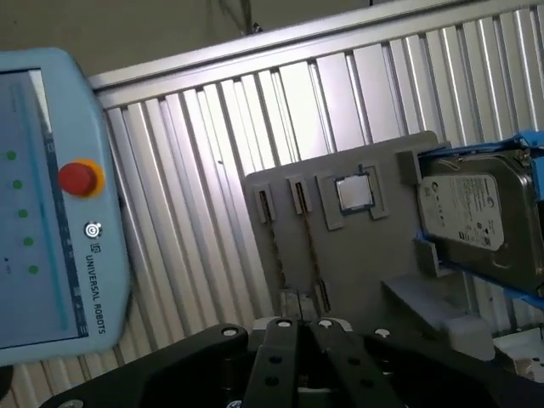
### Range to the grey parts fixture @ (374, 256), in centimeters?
35.7 cm.

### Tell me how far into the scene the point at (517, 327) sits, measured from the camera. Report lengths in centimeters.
37.8 cm.

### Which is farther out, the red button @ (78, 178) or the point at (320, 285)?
The point at (320, 285).

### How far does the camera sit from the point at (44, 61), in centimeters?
30.4 cm.

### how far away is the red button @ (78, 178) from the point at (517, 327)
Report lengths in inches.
19.1 in.

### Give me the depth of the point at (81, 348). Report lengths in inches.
13.0 in.

